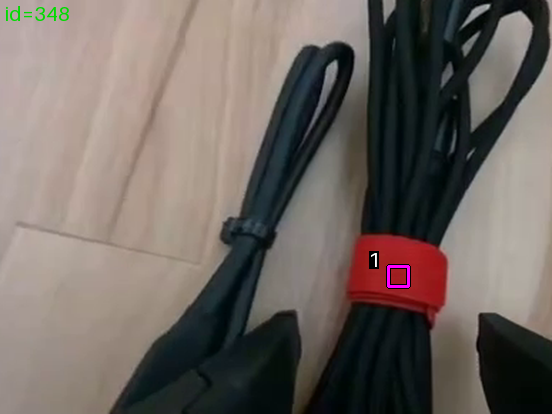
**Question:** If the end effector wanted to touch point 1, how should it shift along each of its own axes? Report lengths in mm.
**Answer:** 1 millimetre right, then 17 millimetres up, then 8 millimetres back

